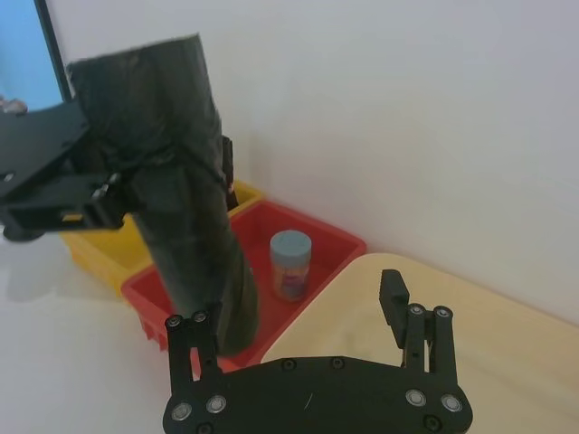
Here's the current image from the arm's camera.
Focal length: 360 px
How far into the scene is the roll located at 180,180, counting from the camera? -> ~0.151 m
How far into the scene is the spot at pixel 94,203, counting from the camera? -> ~0.136 m
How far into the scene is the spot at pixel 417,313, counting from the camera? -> ~0.153 m
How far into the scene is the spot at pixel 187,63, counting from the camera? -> ~0.142 m
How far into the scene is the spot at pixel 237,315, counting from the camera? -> ~0.197 m
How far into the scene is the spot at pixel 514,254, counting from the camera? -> ~0.355 m
